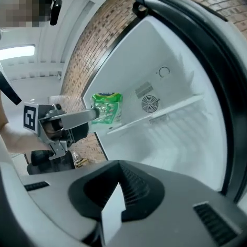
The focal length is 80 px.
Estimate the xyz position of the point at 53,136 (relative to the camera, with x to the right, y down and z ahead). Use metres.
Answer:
(-0.150, 0.030, 0.135)

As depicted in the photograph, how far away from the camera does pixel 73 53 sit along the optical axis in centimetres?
87.6

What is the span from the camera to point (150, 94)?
332 millimetres

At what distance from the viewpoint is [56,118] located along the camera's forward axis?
0.417 feet

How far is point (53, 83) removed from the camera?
1417mm

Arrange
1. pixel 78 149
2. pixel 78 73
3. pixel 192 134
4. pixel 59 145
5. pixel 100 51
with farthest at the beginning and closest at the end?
pixel 78 149
pixel 78 73
pixel 100 51
pixel 192 134
pixel 59 145

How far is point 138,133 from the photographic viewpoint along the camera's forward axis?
0.437m

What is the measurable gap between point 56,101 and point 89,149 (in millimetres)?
2085

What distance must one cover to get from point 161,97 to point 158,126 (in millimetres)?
133

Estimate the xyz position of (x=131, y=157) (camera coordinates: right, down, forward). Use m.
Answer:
(0.044, 0.184, 0.407)

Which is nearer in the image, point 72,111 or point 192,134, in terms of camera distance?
point 192,134

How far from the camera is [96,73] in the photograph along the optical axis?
0.702ft

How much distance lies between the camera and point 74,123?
14.0cm

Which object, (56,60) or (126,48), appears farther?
(56,60)

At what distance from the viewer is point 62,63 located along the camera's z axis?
3.764 feet

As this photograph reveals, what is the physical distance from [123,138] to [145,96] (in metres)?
0.235

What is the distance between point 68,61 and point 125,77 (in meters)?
1.553
